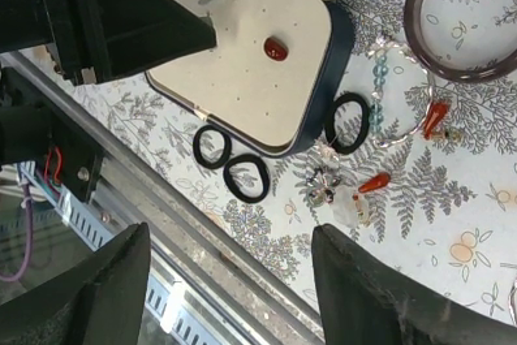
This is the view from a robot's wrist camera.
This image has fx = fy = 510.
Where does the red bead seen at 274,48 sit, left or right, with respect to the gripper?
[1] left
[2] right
[2]
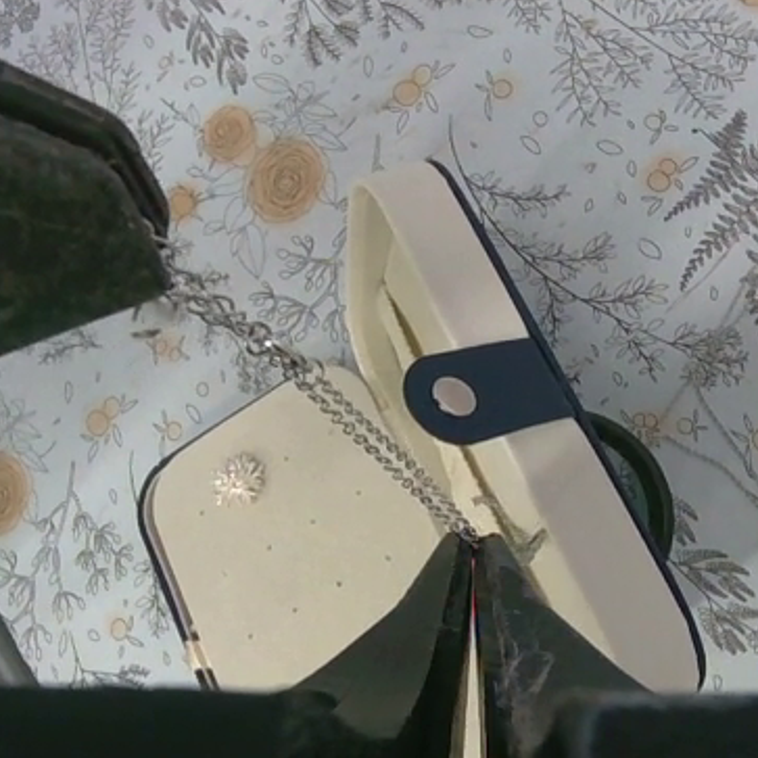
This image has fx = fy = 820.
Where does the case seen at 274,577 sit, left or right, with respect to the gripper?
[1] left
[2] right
[1]
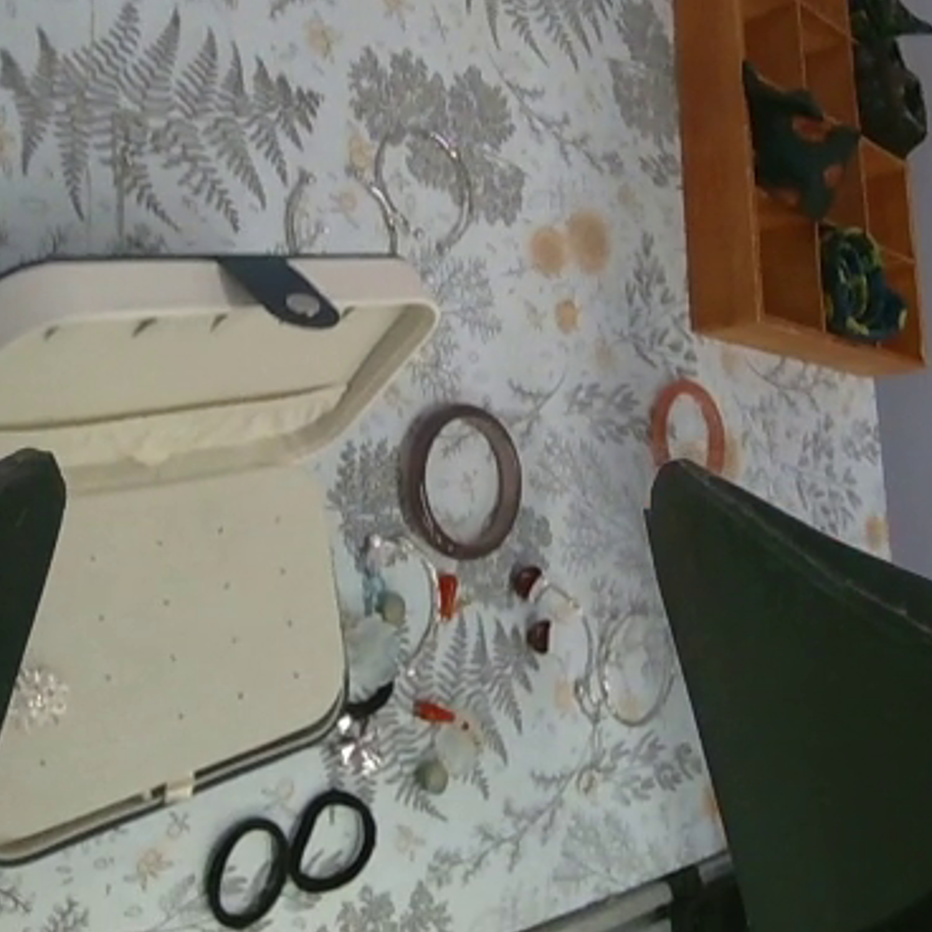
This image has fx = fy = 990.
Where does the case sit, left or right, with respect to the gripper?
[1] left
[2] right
[1]
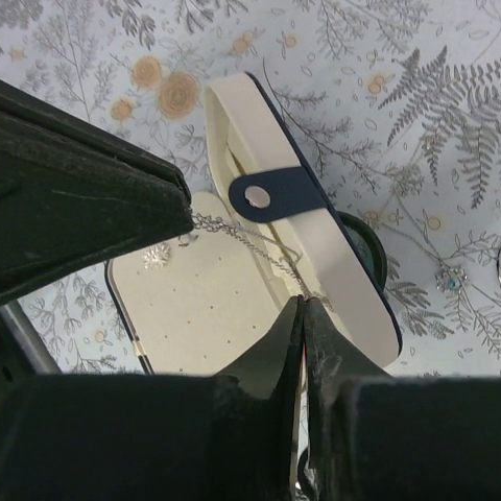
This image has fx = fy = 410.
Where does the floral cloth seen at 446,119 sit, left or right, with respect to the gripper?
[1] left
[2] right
[2]
